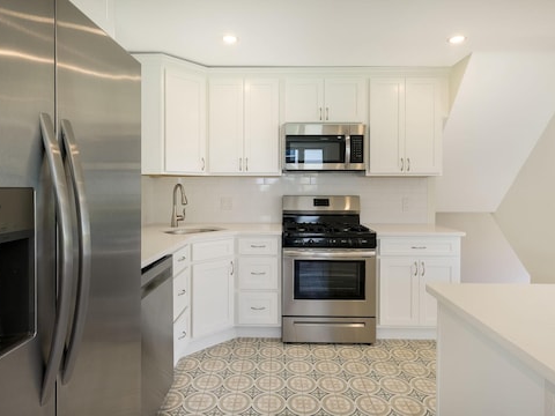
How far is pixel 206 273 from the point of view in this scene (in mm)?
2687

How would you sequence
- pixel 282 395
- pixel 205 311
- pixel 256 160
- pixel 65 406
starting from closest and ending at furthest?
pixel 65 406 → pixel 282 395 → pixel 205 311 → pixel 256 160

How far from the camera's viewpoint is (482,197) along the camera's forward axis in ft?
12.8

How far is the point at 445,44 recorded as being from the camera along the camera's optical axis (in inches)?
104

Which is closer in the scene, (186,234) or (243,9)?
(243,9)

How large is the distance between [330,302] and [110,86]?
7.54 ft

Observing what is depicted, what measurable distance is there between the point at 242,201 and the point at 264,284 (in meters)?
0.94

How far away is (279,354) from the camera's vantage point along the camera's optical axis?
2.67m

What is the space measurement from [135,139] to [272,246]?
5.88 feet

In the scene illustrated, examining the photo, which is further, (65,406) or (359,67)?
(359,67)

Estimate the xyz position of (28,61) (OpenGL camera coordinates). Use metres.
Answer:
(-0.50, 0.29, -0.71)

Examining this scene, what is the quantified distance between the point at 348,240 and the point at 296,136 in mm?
1011

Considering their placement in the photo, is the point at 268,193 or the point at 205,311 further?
the point at 268,193

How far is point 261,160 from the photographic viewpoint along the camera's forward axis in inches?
125

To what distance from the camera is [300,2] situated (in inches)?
82.6

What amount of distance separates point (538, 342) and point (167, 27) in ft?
8.55

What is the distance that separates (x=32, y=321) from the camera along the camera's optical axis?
732 mm

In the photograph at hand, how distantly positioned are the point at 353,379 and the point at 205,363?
3.44 feet

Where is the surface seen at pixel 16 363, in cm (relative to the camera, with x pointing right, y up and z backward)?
(-51, -30, -68)

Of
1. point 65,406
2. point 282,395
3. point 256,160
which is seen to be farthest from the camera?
point 256,160

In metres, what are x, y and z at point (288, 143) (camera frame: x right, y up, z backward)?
(0.10, 0.56, -3.08)

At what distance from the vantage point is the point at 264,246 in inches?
114

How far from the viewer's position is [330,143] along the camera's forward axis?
121 inches
